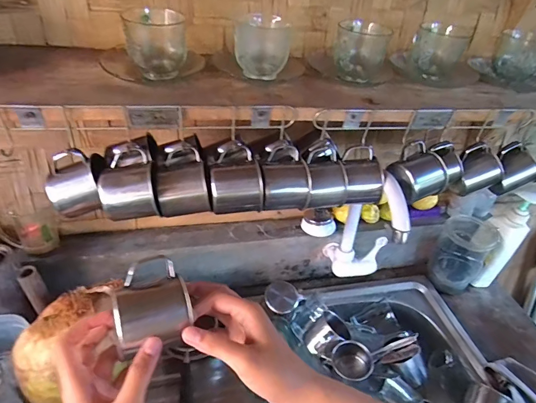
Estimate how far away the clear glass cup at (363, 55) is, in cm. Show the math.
Opposite edges: (362, 19), (362, 83)
True size ≈ 9.7 cm
Size in pixels = 83 - 19 = 64 px
Focal length ≈ 360 px
Depth = focal length · true size / size in pixels = 360 · 9.7 / 64 = 54.6 cm
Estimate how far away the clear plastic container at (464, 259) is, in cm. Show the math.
Opposite edges: (486, 221), (439, 291)
True size ≈ 18.2 cm
Size in pixels = √((486 - 439)² + (291 - 221)²) = 84 px
Depth = focal length · true size / size in pixels = 360 · 18.2 / 84 = 78.0 cm
